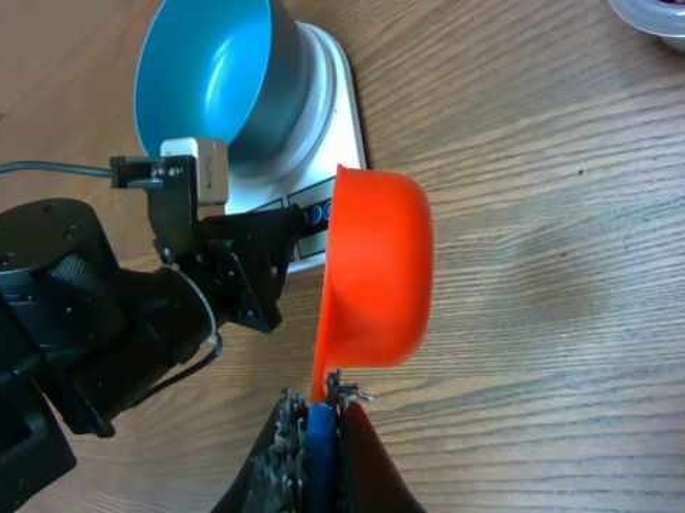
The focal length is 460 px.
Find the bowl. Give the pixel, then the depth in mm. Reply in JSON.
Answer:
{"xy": [209, 71], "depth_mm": 420}

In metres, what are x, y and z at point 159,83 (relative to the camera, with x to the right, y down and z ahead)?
(-0.162, -0.153, 0.403)

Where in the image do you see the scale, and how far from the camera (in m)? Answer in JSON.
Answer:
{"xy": [334, 86], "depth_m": 0.370}

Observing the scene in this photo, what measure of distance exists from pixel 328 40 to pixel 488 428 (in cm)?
31.8

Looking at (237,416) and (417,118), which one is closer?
(417,118)

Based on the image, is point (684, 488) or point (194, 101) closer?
point (684, 488)

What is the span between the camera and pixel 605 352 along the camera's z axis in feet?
0.879

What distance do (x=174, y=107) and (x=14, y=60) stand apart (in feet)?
1.764

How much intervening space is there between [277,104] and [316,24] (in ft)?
0.461

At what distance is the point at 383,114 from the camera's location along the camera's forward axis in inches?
14.57

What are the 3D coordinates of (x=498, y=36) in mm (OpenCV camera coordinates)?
(108, -153, 321)

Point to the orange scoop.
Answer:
(380,271)

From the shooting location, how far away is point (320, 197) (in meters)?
0.373

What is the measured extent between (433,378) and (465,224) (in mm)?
110

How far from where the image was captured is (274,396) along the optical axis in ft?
1.349

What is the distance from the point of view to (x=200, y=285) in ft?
0.945

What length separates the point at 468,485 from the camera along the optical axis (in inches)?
12.04

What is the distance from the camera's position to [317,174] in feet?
1.229

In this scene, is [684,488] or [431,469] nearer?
[684,488]

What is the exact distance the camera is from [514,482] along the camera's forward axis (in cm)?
29.0
